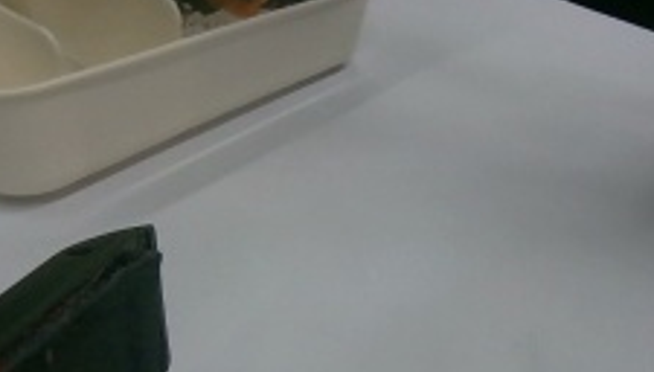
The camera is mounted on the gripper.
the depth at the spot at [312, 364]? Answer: From the lens, the spot at [312, 364] is about 0.20 m away.
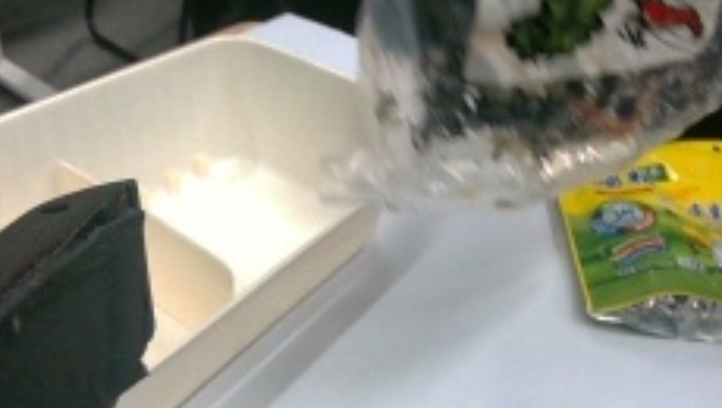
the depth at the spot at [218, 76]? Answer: From the lens, the spot at [218, 76] is about 0.44 m away.
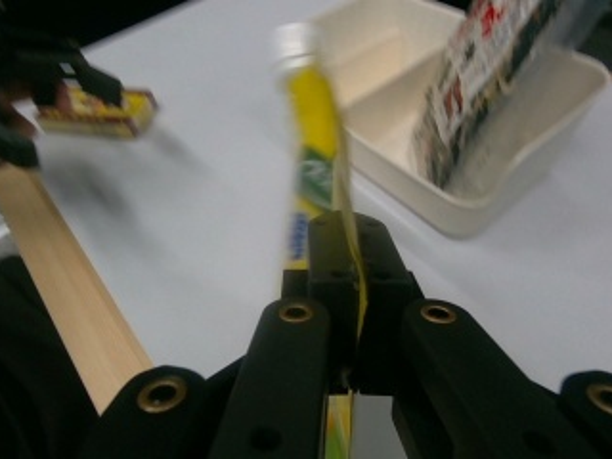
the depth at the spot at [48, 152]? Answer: From the lens, the spot at [48, 152] is about 0.45 m away.
